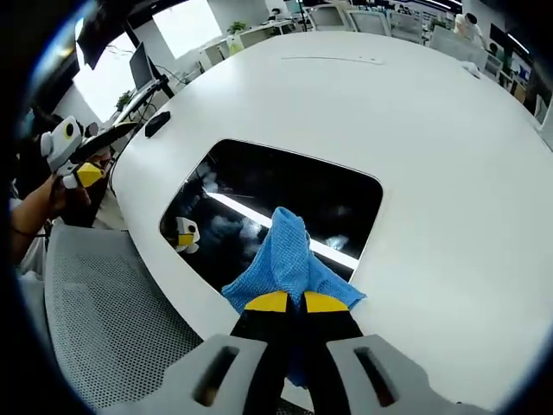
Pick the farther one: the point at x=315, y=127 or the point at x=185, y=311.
point at x=315, y=127
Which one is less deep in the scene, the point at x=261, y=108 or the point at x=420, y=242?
point at x=420, y=242
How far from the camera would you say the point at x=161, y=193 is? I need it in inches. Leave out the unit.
9.3
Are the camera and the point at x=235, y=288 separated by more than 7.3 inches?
Nope
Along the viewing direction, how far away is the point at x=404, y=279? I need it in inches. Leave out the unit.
4.4
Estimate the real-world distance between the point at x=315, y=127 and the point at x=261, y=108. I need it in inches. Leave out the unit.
4.6
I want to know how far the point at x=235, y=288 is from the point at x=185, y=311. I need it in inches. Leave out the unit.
3.6
